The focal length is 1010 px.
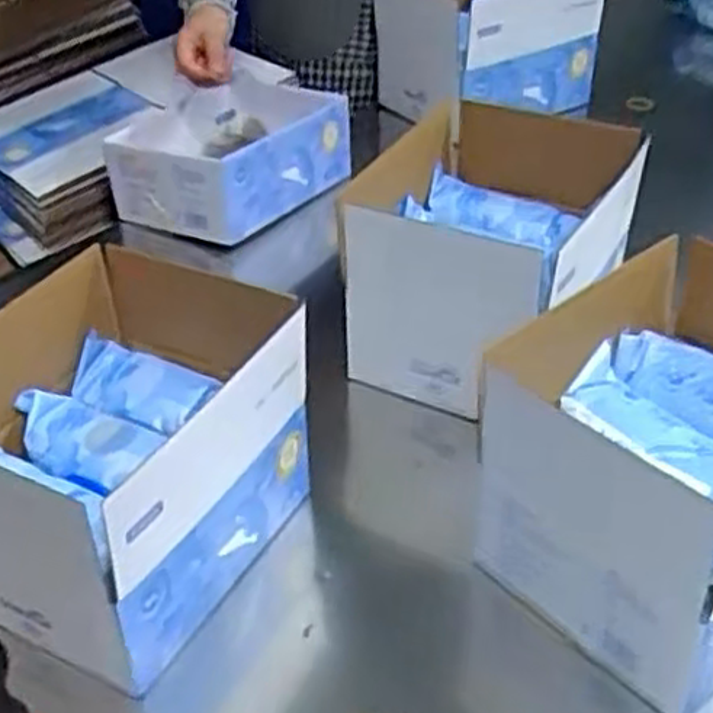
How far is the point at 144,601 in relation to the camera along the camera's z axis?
69.3cm

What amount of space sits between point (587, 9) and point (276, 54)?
44.0 cm

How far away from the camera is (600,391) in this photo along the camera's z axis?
815 millimetres

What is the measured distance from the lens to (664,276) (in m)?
0.826

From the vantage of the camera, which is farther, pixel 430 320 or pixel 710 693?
pixel 430 320

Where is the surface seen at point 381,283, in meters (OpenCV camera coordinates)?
(0.022, -0.067, 0.922)

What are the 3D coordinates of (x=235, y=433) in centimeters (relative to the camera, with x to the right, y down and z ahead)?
(-8.7, 5.6, 72.6)

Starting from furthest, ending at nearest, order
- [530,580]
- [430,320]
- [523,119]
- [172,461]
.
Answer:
1. [523,119]
2. [430,320]
3. [530,580]
4. [172,461]

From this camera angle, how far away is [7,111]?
1.474 metres

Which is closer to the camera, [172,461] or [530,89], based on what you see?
[172,461]

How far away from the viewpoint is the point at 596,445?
2.140ft

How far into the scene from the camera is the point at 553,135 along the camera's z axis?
103.4 cm

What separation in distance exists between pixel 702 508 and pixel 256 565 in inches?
14.96

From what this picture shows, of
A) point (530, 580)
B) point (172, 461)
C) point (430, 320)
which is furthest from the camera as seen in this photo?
point (430, 320)

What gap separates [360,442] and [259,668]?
288 mm

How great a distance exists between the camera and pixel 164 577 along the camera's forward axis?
0.702 m

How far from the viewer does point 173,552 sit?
70.1 centimetres

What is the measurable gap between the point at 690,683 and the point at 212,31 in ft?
3.149

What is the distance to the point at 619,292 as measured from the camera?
80.9 cm

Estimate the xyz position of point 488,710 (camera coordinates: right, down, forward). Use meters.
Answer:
(0.118, 0.319, 0.929)

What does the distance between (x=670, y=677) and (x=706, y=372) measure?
0.251 meters

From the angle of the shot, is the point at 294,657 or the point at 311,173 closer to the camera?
the point at 294,657

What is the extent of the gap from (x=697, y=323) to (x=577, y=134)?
26.2cm
